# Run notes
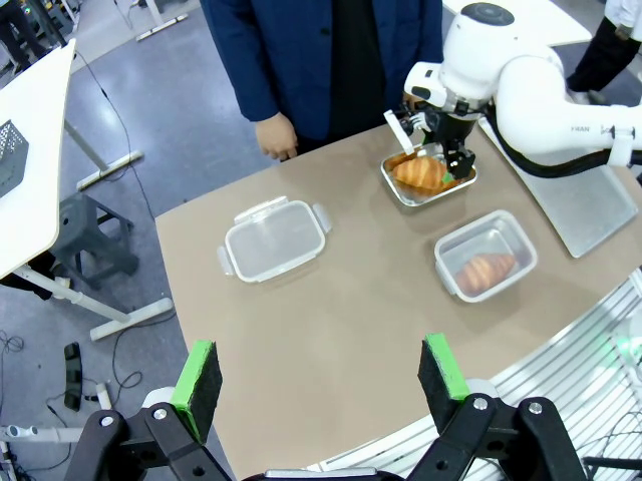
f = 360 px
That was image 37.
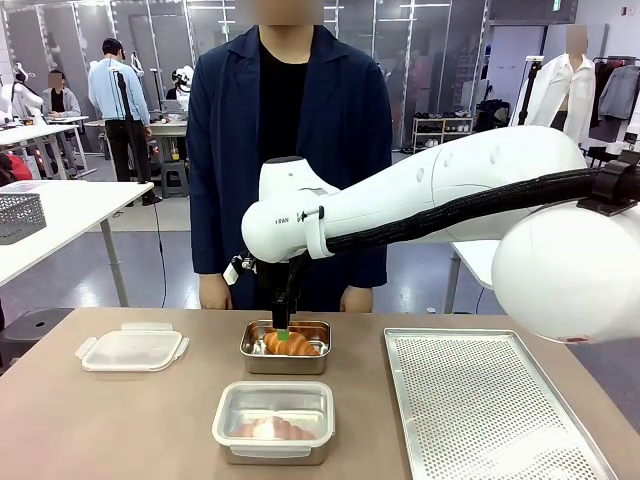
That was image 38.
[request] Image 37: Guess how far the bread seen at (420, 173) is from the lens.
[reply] Approximately 2.1 feet
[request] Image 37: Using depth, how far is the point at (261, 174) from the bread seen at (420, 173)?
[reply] Approximately 1.1 feet
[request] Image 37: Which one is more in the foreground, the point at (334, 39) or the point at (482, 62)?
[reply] The point at (482, 62)
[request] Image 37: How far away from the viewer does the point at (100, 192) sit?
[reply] Approximately 6.3 feet
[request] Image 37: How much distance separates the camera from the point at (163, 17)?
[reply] Approximately 8.9 feet
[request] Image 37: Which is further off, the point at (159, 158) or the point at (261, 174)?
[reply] The point at (159, 158)
